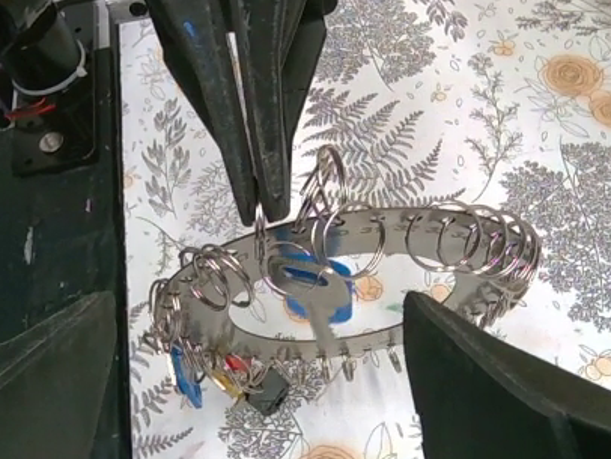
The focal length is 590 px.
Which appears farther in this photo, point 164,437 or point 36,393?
point 164,437

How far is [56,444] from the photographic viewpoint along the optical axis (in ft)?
0.34

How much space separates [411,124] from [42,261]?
28.0cm

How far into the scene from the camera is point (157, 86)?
47.7 centimetres

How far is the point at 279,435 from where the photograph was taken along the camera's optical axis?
33.2cm

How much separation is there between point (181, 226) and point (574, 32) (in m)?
0.33

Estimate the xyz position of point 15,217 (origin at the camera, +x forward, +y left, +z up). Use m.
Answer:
(0.427, 0.217, 0.009)

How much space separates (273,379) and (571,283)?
184 millimetres

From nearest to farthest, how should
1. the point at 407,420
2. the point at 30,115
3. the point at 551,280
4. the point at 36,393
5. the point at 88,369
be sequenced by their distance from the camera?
the point at 36,393 → the point at 88,369 → the point at 407,420 → the point at 551,280 → the point at 30,115

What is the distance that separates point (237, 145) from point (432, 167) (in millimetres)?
282

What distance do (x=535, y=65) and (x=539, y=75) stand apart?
0.01m

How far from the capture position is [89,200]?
1.411 feet

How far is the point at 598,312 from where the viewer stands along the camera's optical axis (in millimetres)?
349

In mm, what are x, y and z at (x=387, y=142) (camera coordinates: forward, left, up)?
(424, -57, 62)

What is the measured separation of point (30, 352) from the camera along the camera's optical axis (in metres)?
0.10

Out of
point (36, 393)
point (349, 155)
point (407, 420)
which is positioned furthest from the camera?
point (349, 155)

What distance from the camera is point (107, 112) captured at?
46.7cm

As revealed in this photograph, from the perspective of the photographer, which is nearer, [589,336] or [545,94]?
[589,336]

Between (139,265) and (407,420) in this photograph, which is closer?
(407,420)

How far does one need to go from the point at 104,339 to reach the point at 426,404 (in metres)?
0.07

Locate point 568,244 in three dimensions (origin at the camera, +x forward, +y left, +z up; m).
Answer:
(0.372, -0.160, -0.009)

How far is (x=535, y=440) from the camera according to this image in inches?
3.08

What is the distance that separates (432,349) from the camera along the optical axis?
0.12 m
